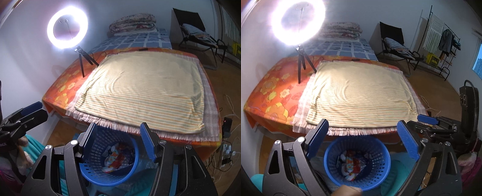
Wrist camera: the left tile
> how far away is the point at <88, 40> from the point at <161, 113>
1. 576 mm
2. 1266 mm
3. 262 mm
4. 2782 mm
2
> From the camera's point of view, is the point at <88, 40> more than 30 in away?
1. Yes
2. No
1
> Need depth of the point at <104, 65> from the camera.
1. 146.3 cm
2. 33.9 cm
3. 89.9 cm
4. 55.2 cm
4
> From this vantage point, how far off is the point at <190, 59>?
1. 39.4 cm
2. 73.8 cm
1
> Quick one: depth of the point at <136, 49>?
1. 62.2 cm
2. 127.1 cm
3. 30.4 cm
1
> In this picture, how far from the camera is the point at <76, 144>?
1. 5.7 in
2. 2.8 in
2
